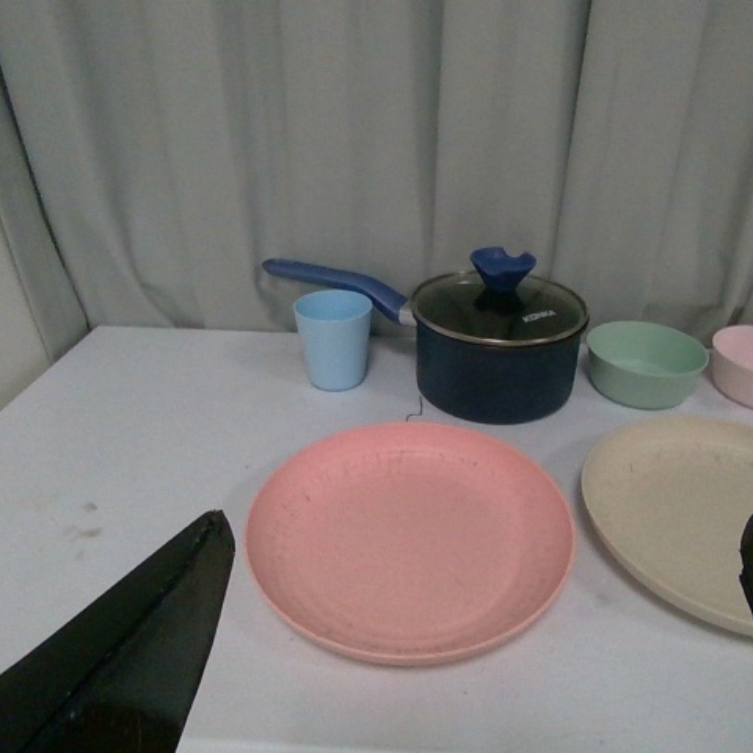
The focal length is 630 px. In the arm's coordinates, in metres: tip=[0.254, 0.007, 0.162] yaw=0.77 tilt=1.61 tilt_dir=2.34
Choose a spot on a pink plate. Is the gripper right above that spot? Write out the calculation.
Pink plate: pixel (408, 542)
Where the gripper would land: below the picture
Offset right in the picture ≈ -0.006 m
Offset up in the picture ≈ 0.271 m
Picture right, in the arm's axes = (cos(yaw), sin(yaw)) = (cos(0.77), sin(0.77)) = (0.718, 0.696)
Picture up, in the arm's axes = (-sin(yaw), cos(yaw)) = (-0.696, 0.718)
Move = offset right × picture right + offset up × picture up = -0.006 × (0.718, 0.696) + 0.271 × (-0.696, 0.718) = (-0.193, 0.190) m
New position = tip + move = (0.254, 0.007) + (-0.193, 0.190) = (0.061, 0.197) m
Distance to move = √((-0.193)² + 0.190²) = 0.271 m
Lined up (within 0.02 m)? 0.271 ≥ 0.02, so no
